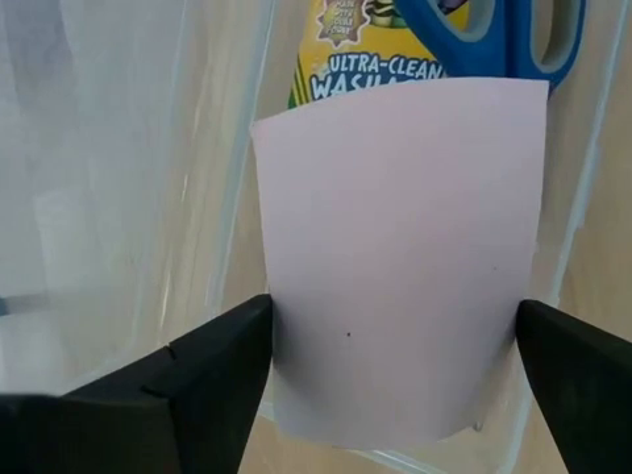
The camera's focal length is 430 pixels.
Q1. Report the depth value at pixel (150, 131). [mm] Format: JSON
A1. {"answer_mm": 237}

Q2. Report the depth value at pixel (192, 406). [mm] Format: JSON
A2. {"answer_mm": 66}

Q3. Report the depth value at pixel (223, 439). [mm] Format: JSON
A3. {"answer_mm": 77}

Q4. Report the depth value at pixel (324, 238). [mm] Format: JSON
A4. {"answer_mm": 94}

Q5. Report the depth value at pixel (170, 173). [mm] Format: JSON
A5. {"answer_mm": 232}

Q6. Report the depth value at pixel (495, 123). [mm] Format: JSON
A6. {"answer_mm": 88}

